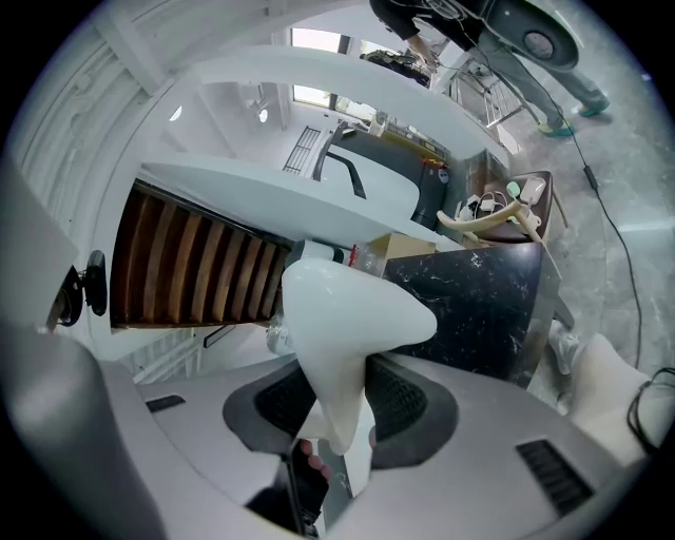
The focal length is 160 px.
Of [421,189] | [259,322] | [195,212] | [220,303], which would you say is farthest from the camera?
[259,322]

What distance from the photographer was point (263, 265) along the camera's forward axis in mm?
2238

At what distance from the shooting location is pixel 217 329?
2.56 m

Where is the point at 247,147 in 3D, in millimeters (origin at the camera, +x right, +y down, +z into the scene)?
(-4075, -5443, 5346)

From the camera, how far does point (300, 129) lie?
5687 mm

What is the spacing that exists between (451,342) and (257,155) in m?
8.23

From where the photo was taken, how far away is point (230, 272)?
1740mm

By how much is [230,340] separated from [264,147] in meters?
7.45

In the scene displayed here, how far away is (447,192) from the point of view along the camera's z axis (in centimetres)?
111.4

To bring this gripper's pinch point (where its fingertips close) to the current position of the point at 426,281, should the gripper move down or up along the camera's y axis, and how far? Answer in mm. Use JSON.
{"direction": "up", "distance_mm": 29}

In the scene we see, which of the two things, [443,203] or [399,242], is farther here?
[443,203]

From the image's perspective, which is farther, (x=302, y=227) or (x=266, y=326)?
(x=266, y=326)

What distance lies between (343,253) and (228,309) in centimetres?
173.0

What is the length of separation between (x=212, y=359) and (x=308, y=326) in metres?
3.75

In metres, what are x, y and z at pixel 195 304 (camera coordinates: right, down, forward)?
(-1.712, 0.392, 1.483)

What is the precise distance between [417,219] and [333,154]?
0.81 metres

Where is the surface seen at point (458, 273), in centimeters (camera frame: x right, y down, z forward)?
(23.2, 0.5, 27.2)

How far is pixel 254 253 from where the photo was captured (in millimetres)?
1998

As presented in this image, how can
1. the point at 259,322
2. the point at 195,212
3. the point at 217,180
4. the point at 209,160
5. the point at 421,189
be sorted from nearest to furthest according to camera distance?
the point at 209,160, the point at 217,180, the point at 421,189, the point at 195,212, the point at 259,322

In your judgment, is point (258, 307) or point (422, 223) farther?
point (258, 307)

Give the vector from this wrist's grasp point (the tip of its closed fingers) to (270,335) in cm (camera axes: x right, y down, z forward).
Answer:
(-70.8, 61.0, 138.5)

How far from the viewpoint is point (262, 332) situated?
3.62 m

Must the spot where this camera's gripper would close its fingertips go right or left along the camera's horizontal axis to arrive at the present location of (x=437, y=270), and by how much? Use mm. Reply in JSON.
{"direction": "right", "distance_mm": 231}

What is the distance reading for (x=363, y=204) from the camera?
0.82 meters

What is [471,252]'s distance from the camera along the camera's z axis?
25.1cm

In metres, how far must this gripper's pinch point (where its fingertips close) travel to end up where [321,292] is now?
0.05

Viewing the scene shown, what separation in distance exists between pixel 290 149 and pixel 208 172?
23.075ft
